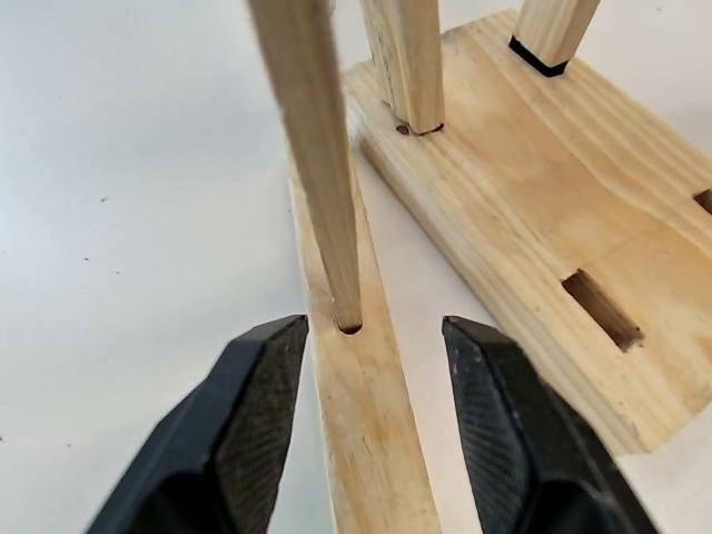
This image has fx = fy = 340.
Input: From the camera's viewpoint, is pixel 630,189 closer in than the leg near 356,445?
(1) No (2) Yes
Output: (1)
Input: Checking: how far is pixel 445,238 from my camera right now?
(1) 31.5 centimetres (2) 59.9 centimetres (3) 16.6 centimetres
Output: (3)
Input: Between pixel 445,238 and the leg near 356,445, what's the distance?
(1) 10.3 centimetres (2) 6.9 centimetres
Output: (1)
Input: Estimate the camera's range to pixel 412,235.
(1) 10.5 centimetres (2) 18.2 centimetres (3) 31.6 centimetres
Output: (2)
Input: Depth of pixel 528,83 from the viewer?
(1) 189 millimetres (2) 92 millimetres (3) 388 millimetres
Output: (1)
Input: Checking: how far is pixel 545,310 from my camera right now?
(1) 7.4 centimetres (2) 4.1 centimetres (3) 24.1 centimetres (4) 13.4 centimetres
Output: (4)
